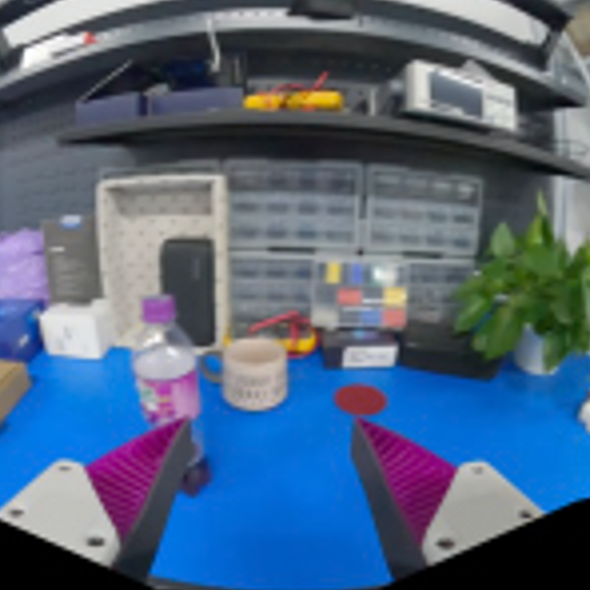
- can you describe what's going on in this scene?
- it's a workbench with a blue top, with a gripper's two jaws reaching in from the bottom. a mug, a plastic drink bottle, a flat red disc and a leafy plant sit on it, with clear drawer units and boxes behind. above them, a dark shelf holds some equipment and other bits.
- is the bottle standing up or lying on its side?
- the bottle is standing upright.
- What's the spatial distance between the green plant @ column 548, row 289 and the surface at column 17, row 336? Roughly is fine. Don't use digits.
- One hundred two centimetres.
